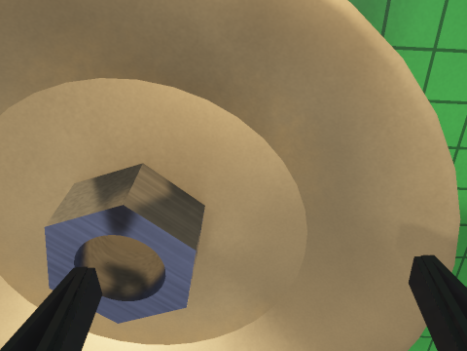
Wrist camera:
**Question:** Left or right: where is the nut relative to the jaws?
**Answer:** In this image, the nut sits on the gripper's left.

**Question:** Say whether the arm needs to shift left or right to align with point x=462, y=33.
**Answer:** Compared with the jaws, point x=462, y=33 is off to the right.

**Question:** how far r the fingers from the plate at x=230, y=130
**Answer:** Right now, the plate is 39 mm from the gripper tips.

**Question:** Within 23 mm, is the end effector aimed at point x=328, y=289?
**Answer:** No

**Question:** how far in front of the tool tip is the nut, along the approach
**Answer:** The gripper's remaining advance to be level with the nut is 11 mm.

**Question:** Along the tool's pointing axis, how far past the tip is point x=462, y=33?
**Answer:** Along where the gripper points, the separation between its tips and point x=462, y=33 is 32 mm.

**Question:** How far forward must the end effector still travel before its fingertips draw even with point x=328, y=289?
**Answer:** The fingertips would draw even with point x=328, y=289 after a forward move of 25 mm.

**Question:** The nut relative to the end effector axis, up/down, as seen from the wrist camera?
**Answer:** From the hand camera's perspective, the nut is offset from the gripper centerline by 11 mm up.

